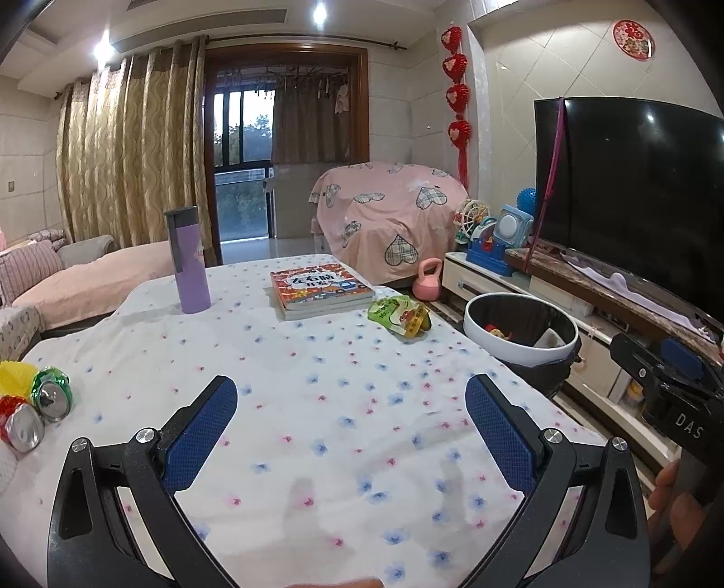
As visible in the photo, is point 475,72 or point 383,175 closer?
point 475,72

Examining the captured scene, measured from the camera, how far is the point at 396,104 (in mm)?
2165

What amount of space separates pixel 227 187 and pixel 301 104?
1496 millimetres

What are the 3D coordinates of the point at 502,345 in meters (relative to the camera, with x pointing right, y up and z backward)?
(0.206, -0.065, -0.331)

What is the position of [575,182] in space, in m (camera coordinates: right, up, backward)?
(0.995, 0.502, -0.842)

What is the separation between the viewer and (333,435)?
9.51 inches

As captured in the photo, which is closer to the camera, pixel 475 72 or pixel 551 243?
pixel 551 243

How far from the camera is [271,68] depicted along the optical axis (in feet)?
7.145

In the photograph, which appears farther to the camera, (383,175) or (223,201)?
(223,201)

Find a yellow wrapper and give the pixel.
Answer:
[16, 376]

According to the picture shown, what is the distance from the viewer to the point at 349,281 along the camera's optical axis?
54.9cm

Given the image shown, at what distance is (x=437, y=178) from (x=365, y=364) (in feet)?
5.690

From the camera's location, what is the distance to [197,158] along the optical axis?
5.917ft

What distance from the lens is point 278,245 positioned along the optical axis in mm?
3397

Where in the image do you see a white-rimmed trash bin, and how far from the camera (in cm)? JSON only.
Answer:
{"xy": [521, 351], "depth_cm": 31.3}

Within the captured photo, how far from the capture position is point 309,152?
3.346 metres

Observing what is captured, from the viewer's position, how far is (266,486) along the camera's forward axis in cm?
18.4

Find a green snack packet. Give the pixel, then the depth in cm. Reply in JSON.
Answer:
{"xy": [399, 315], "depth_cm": 42.5}

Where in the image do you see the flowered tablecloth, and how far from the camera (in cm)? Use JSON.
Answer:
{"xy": [317, 385], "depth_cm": 31.1}

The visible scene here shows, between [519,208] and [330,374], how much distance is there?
55.19 inches

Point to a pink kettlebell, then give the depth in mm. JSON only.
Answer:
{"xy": [428, 281], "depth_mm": 1666}

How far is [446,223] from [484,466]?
158.3 cm

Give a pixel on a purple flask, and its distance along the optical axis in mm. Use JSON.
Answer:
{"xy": [188, 260], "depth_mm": 437}
